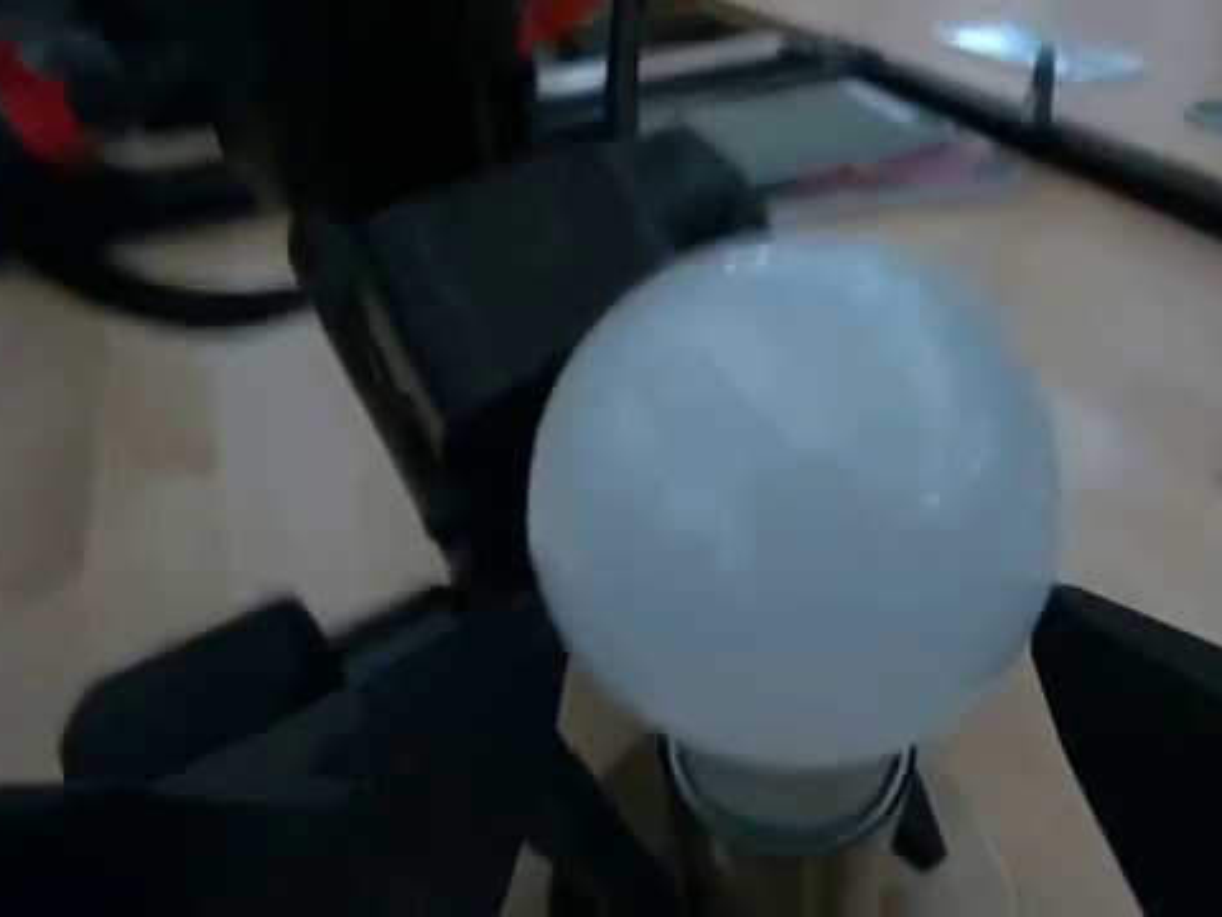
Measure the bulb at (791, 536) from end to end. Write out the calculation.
Real span ~ 5.8 cm
Edges: (791, 238), (791, 767)
Apparent span = 767 - 238 = 529 px
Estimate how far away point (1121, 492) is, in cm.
28.2
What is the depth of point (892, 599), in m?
0.082
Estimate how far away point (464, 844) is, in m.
0.075
